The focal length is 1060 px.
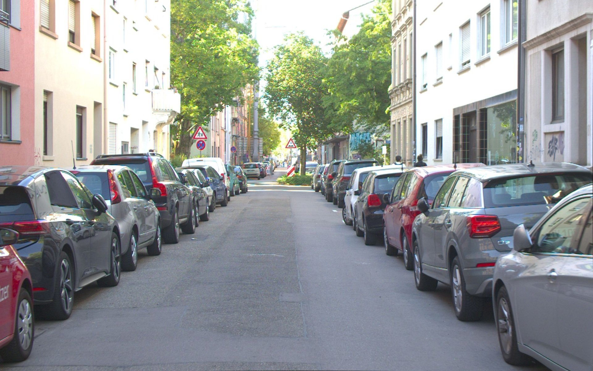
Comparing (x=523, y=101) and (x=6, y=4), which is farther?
(x=523, y=101)

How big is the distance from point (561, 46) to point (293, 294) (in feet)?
37.5

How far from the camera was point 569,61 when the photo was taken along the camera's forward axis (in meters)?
22.2

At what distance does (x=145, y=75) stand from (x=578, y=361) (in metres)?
40.5

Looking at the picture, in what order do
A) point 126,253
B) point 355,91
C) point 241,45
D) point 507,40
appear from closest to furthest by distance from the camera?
point 126,253 < point 507,40 < point 355,91 < point 241,45

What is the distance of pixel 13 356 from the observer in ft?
26.3

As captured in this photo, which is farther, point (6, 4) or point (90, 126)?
point (90, 126)

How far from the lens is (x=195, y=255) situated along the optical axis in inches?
689

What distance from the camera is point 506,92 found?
89.9ft

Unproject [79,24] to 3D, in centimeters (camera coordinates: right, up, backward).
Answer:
(-640, 463, -3145)

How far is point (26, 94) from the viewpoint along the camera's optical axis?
25.7m

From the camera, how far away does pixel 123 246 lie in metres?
13.3

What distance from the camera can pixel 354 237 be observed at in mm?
22080

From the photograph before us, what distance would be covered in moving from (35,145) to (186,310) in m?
16.4

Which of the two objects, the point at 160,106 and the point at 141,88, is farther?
the point at 160,106

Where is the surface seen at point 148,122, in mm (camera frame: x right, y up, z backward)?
(-6410, 2583, -46353)

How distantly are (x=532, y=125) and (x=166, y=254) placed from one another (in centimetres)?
1008

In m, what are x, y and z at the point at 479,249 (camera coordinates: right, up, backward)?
(1.75, -0.63, -10.02)

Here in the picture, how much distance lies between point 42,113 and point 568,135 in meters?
13.3

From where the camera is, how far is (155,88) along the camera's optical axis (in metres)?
48.8

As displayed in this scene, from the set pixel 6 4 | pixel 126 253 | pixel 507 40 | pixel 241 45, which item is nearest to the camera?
pixel 126 253

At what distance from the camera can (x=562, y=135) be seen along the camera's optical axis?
71.1 feet

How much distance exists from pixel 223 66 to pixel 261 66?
1234cm
